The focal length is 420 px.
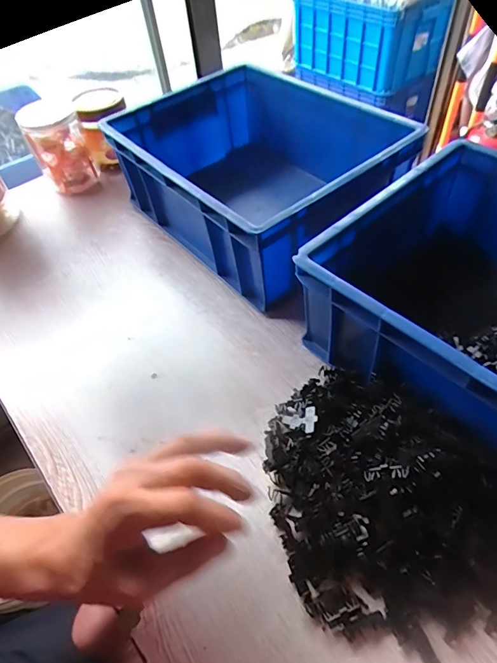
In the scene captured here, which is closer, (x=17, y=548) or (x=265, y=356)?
(x=17, y=548)

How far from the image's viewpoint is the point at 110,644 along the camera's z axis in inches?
17.53

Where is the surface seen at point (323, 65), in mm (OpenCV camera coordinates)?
(341, -1216, 1923)

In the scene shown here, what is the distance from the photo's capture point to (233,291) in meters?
0.524

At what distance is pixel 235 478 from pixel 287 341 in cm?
20.5

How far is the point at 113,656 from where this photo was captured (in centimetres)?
44.4

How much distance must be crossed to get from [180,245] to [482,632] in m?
0.527

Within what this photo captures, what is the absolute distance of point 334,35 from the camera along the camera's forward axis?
70.55 inches

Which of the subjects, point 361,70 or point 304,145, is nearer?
point 304,145

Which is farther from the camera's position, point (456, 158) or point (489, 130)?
point (489, 130)

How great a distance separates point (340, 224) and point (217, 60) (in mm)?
747

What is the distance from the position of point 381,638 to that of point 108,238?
592mm

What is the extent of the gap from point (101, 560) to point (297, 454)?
0.584 feet

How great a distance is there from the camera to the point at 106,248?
0.629 m

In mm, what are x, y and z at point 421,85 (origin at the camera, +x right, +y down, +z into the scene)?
(783, -1115, 1911)

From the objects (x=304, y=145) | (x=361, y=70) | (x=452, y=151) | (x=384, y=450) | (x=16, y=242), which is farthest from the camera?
(x=361, y=70)

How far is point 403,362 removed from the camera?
35.9cm

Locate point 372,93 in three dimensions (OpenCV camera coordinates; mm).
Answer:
(537, -1028, 1818)

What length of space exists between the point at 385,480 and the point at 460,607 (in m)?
0.100

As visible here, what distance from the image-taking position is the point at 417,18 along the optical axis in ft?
5.314

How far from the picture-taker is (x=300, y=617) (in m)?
0.309

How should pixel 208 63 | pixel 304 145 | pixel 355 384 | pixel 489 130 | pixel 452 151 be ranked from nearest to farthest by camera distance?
pixel 355 384
pixel 452 151
pixel 304 145
pixel 208 63
pixel 489 130

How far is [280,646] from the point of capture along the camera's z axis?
301mm
